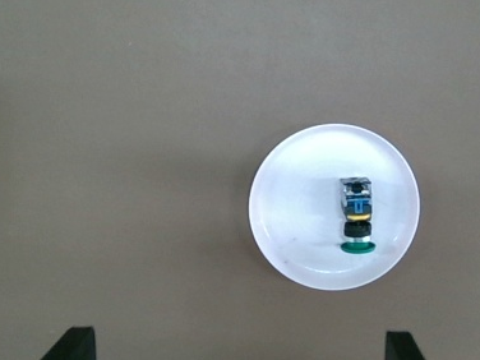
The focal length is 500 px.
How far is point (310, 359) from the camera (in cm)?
57.8
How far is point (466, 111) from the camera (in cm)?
54.0
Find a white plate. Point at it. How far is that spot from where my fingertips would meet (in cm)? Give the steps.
Where the fingertips would meet: pixel (245, 342), depth ≈ 16.4 cm
White plate: pixel (295, 212), depth ≈ 55.1 cm
Forward = object depth − fingertip depth = 55.1 − 16.4 = 38.7 cm
Right of the fingertips ≈ 3.1 cm
Down from the fingertips ≈ -0.5 cm
Distance = √(forward² + right² + down²) = √(38.7² + 3.1² + (-0.5)²) = 38.8 cm
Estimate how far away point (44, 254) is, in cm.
56.6
